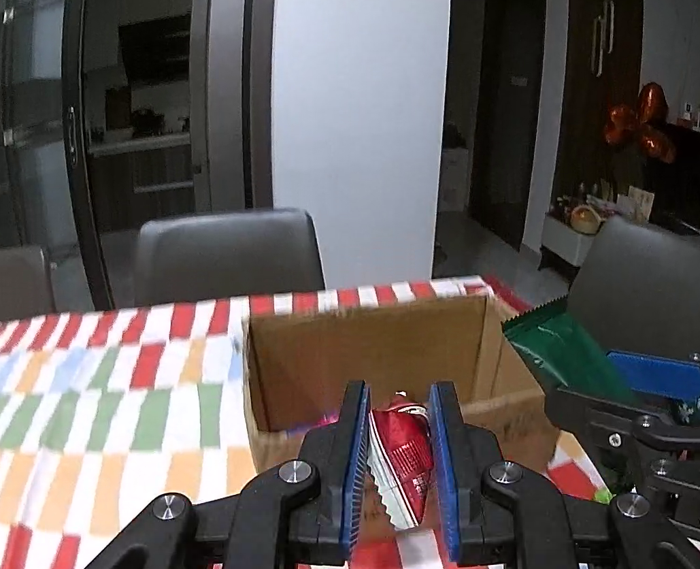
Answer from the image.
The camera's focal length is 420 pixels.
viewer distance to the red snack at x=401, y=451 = 11.9 centimetres
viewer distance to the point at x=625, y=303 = 73.7 centimetres
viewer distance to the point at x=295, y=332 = 36.0 centimetres
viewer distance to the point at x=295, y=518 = 7.0 centimetres
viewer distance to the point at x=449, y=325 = 39.2 centimetres
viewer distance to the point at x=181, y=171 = 310.1 centimetres
